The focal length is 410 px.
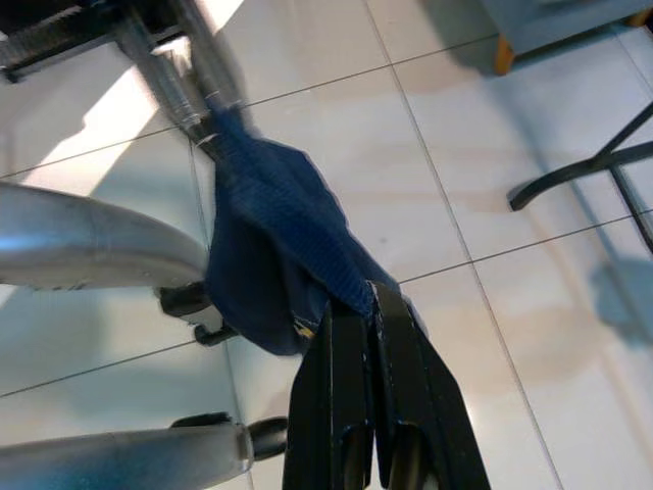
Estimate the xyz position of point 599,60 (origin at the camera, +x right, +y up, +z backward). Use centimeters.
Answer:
(65.9, 43.3, -100.2)

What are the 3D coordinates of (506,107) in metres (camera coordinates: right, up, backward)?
(0.430, 0.316, -0.991)

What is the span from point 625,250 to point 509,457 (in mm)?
483

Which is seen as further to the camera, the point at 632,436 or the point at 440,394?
the point at 632,436

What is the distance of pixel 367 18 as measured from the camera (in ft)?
3.735

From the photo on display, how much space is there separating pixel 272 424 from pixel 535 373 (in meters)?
0.507

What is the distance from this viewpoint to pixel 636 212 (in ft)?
2.873

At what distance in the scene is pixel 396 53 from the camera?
1.083 meters

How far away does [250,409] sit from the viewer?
81.8 centimetres

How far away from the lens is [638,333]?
2.626 ft

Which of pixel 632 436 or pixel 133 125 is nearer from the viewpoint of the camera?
pixel 632 436

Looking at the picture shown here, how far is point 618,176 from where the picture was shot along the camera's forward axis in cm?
90.7

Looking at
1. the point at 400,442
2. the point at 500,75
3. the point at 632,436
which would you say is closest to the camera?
the point at 400,442

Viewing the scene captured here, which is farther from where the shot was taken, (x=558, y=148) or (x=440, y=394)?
(x=558, y=148)

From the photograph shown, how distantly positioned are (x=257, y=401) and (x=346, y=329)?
813 millimetres

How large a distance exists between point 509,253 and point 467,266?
9.4 centimetres

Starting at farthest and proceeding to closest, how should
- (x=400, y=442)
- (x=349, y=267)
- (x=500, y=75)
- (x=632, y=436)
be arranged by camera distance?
(x=500, y=75) → (x=632, y=436) → (x=349, y=267) → (x=400, y=442)

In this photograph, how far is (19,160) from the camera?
3.636 ft

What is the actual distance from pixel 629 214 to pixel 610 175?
94 millimetres

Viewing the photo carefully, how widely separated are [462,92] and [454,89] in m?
0.022

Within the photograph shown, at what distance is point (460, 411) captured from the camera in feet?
0.236

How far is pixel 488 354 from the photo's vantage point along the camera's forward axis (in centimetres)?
81.3

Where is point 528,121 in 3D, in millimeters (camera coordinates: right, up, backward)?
(473, 277, -973)
